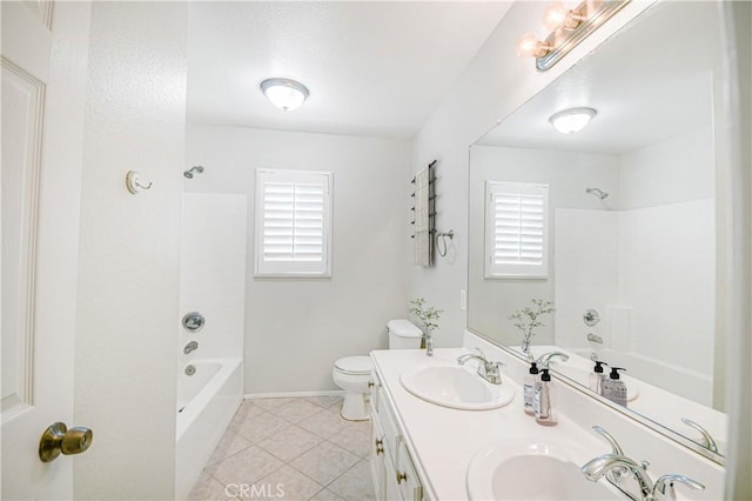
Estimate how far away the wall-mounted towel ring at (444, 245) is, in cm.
228.3
